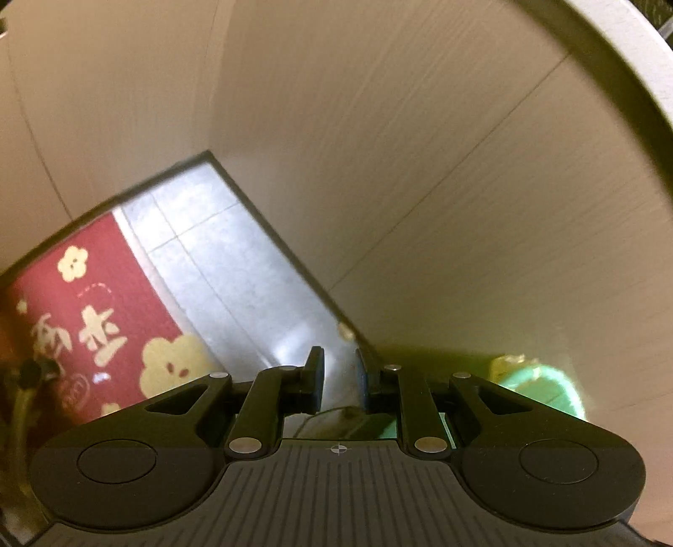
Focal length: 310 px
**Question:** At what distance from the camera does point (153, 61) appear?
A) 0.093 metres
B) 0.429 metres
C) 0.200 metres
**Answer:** B)

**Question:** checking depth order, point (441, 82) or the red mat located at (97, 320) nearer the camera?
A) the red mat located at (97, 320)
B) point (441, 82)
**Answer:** B)

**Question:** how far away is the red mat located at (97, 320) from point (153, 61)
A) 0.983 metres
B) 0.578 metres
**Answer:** B)

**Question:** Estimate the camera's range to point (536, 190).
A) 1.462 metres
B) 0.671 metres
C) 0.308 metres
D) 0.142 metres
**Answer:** C)

